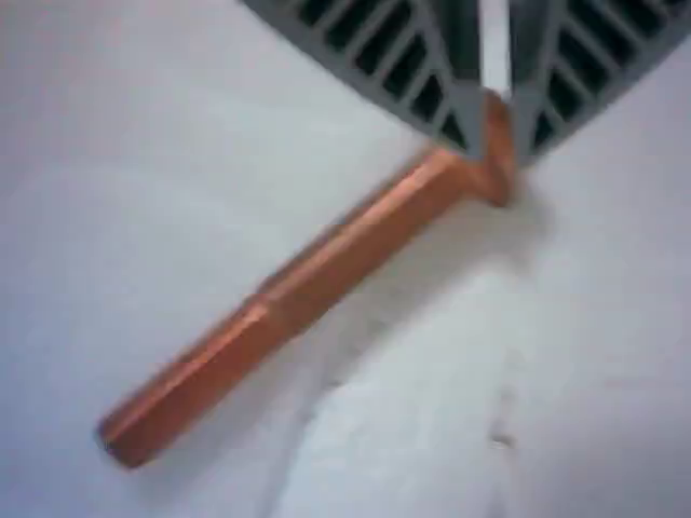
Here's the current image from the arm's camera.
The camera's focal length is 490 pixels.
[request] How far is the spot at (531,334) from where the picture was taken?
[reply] 18.2 centimetres
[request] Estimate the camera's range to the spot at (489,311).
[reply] 18.0 centimetres
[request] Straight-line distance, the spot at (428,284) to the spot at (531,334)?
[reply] 4.4 centimetres
